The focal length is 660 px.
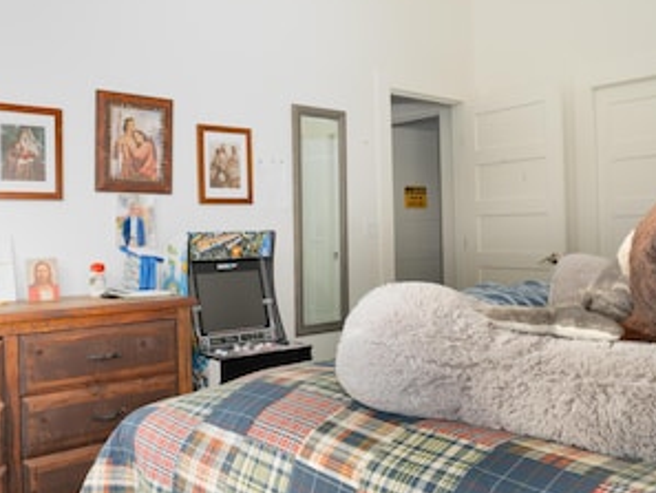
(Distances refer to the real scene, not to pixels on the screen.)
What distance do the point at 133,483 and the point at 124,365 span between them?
3.94 ft

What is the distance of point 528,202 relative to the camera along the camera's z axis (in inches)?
165

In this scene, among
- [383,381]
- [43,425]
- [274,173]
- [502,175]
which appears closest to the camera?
[383,381]

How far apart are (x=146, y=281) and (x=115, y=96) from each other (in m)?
0.87

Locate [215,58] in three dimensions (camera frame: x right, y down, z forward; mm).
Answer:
(-582, -965, 3316)

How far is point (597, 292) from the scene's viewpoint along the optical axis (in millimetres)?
1170

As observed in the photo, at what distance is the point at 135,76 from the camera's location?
305cm

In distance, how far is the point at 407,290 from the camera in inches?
43.3

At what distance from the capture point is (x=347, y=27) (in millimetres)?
3875

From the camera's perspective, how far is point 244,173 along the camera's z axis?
342 cm

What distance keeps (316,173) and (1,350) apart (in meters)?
2.05

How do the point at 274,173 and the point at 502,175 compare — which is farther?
the point at 502,175

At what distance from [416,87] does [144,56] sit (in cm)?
183

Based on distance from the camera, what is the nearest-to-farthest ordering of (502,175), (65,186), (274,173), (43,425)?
(43,425) < (65,186) < (274,173) < (502,175)

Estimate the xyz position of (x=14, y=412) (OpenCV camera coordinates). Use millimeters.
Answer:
(-1091, 572, 2245)

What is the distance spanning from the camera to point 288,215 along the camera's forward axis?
3621 millimetres

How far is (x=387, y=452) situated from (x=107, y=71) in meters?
2.52

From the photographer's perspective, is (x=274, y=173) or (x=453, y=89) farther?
(x=453, y=89)

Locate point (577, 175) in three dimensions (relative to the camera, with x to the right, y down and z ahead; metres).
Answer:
(1.54, -0.44, 4.14)

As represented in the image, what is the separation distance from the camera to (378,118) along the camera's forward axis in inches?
158

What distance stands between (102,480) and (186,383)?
1297mm

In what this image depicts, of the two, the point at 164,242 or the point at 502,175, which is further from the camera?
the point at 502,175

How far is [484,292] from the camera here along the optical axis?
2564mm
